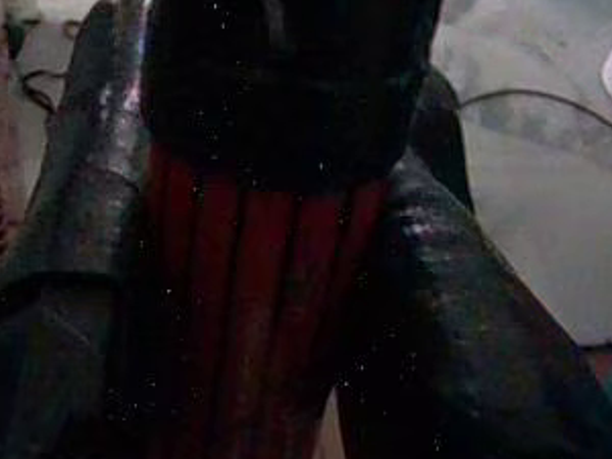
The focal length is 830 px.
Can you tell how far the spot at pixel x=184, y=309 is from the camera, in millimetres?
Looks like 73 millimetres.
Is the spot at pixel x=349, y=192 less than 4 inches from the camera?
Yep
